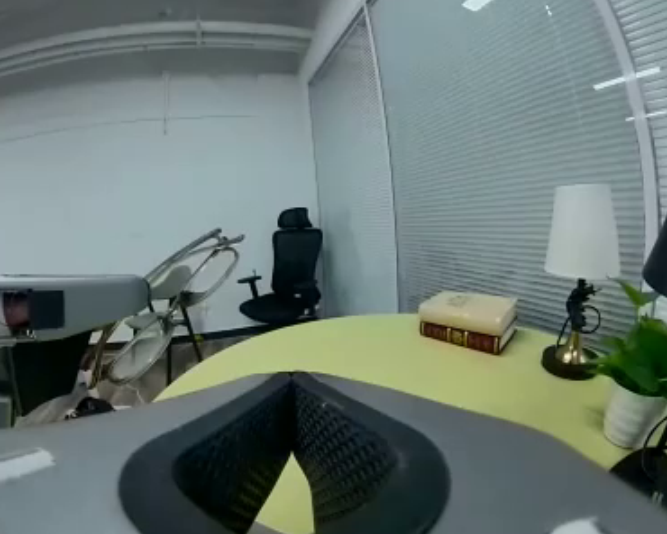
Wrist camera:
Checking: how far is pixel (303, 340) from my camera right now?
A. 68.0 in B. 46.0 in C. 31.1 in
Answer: C
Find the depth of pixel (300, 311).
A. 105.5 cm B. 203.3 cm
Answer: B
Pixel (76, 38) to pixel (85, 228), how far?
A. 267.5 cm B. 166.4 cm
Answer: B
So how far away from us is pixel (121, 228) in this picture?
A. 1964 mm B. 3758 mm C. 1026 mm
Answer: A
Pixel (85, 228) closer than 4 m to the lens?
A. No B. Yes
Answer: B
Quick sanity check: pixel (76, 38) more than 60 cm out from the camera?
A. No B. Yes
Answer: B
